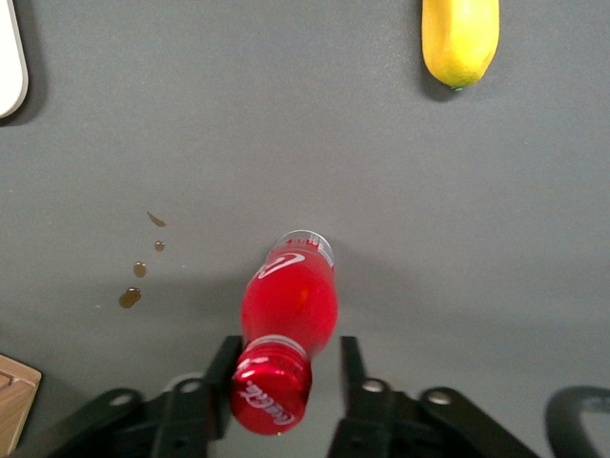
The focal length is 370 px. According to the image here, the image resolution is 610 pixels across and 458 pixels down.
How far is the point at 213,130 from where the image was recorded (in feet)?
0.941

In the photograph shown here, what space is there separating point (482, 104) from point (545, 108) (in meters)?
0.048

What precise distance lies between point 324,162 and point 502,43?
15.9 cm

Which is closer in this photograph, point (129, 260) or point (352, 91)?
point (352, 91)

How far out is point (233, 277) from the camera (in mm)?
307

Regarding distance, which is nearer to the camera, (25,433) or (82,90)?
(82,90)

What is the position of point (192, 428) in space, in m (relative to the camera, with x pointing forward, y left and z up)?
(0.083, 0.027, -0.045)

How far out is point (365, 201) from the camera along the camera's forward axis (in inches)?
11.55

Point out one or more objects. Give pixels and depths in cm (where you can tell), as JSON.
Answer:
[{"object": "coke bottle", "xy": [288, 305], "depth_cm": 16.0}, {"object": "tray", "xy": [10, 68]}]

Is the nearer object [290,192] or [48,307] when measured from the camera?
[290,192]

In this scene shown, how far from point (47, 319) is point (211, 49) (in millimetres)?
269

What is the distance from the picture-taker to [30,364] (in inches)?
12.84

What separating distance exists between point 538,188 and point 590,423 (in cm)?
21.6

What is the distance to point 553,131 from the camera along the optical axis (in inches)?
11.03

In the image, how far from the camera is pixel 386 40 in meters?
0.272

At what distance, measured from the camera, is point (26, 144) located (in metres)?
0.293

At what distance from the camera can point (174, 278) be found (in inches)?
12.14

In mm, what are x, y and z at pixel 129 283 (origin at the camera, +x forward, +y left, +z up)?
(311, 153, -46)
